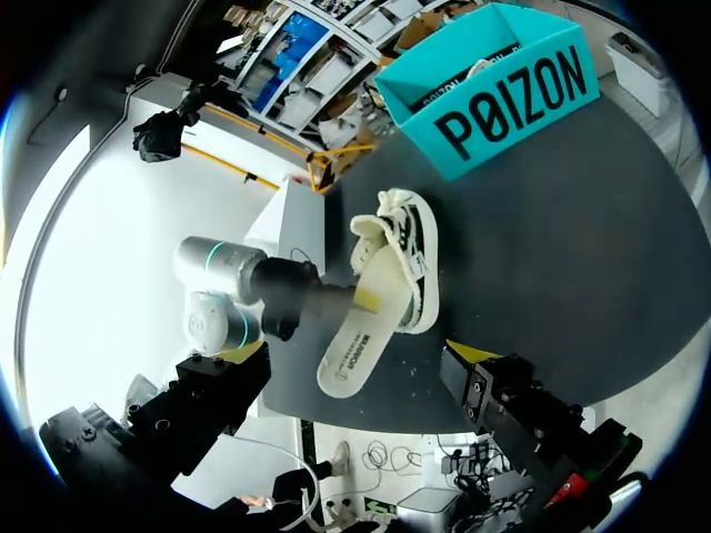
[request] Along the viewing direction, how far away is the point at (508, 93), in centimetres?
[reply] 22
[request] In three-dimensional space, how far apart are the point at (350, 439) and the point at (508, 93), in centimetres?
[reply] 182
[request] Which is the closer of the two, the point at (178, 310) or the point at (340, 269)?
[reply] point at (340, 269)
[request] the point at (261, 96) further from lens than the point at (350, 439)
(yes/no)
[reply] yes
